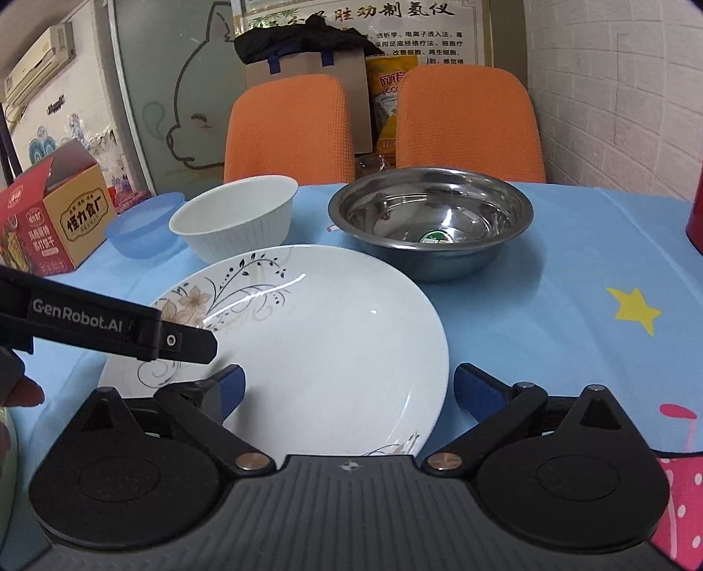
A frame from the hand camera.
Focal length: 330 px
Calculate the distance from pixel (411, 460) to pixel (157, 191). Give it in millimeters. A rough figure will do. 1901
Calculate the distance from pixel (467, 135) to pixel (346, 400). Give it in millimeters. A rough figure will do. 748
Calculate the distance from pixel (387, 367) to pixel (387, 29). Give it in millimeters. A rough figure will do. 1244
